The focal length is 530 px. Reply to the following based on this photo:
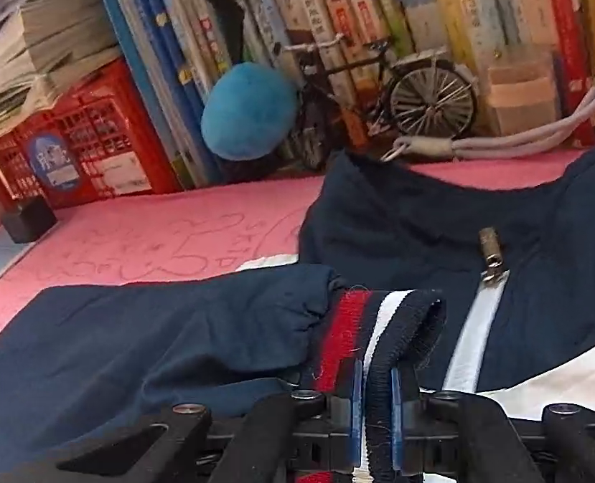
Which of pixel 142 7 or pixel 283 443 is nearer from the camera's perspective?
pixel 283 443

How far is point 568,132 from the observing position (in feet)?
0.97

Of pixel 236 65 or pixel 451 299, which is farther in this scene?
pixel 236 65

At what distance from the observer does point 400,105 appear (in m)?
0.38

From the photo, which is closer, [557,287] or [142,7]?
[557,287]

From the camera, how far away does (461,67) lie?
0.35 metres

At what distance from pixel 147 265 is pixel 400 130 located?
0.22m

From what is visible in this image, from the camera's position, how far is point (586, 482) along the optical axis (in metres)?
0.06

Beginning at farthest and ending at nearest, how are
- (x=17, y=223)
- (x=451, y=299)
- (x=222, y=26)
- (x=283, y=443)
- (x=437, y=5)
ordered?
(x=17, y=223), (x=222, y=26), (x=437, y=5), (x=451, y=299), (x=283, y=443)

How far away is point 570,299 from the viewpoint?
0.617 ft

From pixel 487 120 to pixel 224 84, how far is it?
0.20m

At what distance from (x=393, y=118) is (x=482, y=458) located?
13.58 inches

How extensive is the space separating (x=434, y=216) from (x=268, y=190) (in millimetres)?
174

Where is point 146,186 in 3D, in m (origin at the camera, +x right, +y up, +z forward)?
(-0.147, 0.053, 0.507)

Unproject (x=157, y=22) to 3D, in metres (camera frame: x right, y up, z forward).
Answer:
(-0.118, 0.175, 0.400)

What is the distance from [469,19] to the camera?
34.1 cm

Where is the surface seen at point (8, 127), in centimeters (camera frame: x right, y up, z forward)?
(-26.1, 10.0, 42.3)

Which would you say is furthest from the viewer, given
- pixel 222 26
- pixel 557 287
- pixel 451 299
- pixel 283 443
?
pixel 222 26

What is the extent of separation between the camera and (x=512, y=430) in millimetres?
80

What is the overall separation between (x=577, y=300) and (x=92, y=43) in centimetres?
43.0

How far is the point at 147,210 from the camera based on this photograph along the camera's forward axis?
0.48 m

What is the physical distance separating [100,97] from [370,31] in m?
0.25

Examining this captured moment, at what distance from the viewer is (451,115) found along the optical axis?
0.37 m
